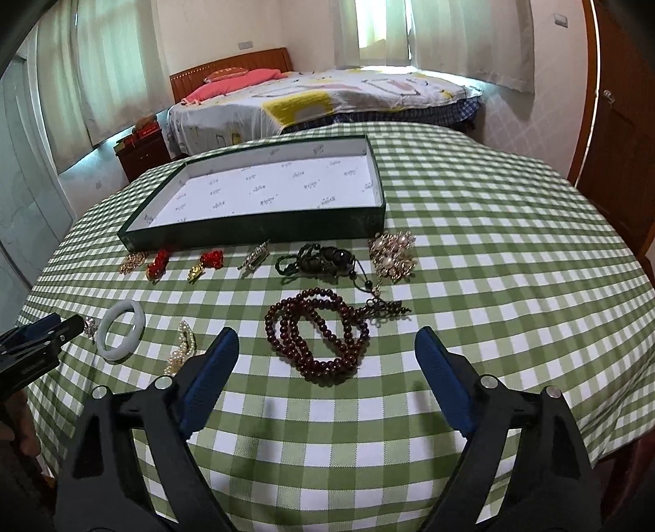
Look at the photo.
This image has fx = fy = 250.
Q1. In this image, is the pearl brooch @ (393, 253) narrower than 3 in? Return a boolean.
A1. True

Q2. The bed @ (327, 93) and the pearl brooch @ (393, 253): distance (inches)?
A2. 26.7 in.

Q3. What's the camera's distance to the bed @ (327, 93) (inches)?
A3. 25.3 in.

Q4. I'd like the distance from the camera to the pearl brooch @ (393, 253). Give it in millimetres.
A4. 202 mm.

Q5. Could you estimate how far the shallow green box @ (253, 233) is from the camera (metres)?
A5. 0.237 m.

